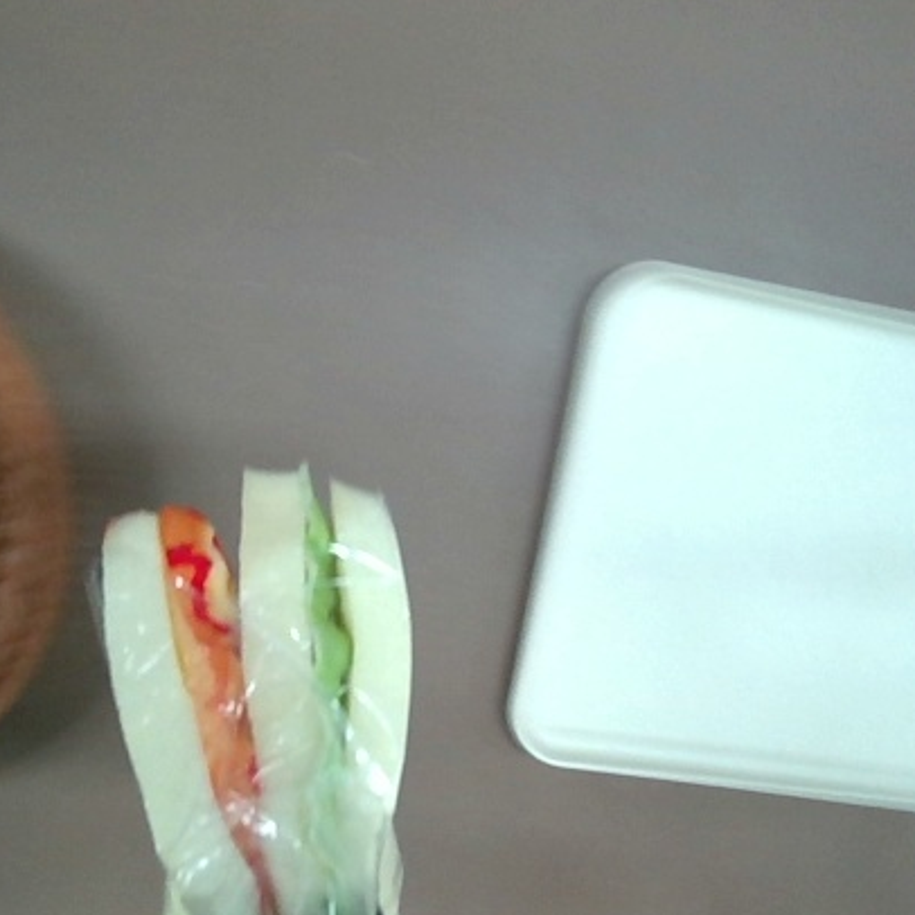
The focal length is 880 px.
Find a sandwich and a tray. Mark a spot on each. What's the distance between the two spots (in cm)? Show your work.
Sandwich: pixel (262, 717), depth ≈ 13.2 cm
Tray: pixel (823, 546), depth ≈ 47.0 cm
Gap in the image plane ≈ 24.5 cm
Depth gap = 47.0 − 13.2 = 33.8 cm
Straight-line distance = √(gap in the image plane² + depth gap²) = √(24.5² + 33.8²) = 41.7 cm
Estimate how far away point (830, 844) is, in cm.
50.9
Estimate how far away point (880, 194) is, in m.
0.436
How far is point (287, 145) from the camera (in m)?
0.406
